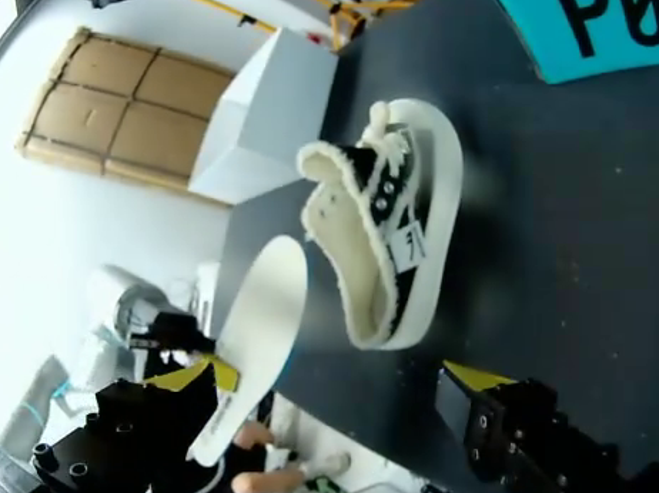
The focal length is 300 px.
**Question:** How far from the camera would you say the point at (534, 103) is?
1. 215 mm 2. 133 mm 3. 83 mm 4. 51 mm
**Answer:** 1

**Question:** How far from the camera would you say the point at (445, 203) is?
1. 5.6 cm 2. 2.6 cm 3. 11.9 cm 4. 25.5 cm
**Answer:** 4

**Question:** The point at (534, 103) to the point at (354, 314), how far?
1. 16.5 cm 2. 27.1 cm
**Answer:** 2

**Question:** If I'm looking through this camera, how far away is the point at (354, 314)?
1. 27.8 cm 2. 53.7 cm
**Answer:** 1

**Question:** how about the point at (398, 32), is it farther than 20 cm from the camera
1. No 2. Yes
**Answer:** 2

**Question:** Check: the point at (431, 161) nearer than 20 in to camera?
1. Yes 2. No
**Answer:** 1

